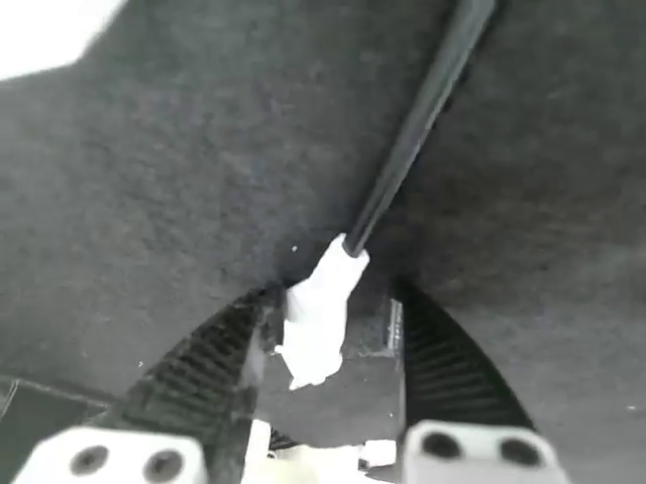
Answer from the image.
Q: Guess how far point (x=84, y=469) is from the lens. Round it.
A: 7 cm
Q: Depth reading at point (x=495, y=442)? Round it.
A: 8 cm
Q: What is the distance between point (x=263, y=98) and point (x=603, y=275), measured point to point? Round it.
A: 9 cm
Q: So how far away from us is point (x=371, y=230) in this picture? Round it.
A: 10 cm
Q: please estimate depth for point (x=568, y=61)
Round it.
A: 7 cm
